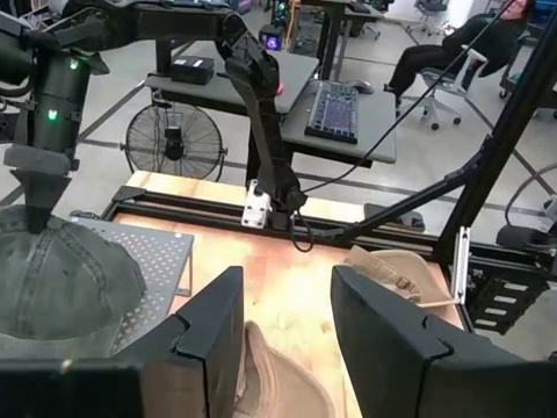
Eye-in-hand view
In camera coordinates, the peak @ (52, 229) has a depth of 16 in.
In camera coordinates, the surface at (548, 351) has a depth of 69 in.
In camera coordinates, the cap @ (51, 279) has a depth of 15 in.
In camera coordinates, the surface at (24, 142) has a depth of 15 in.
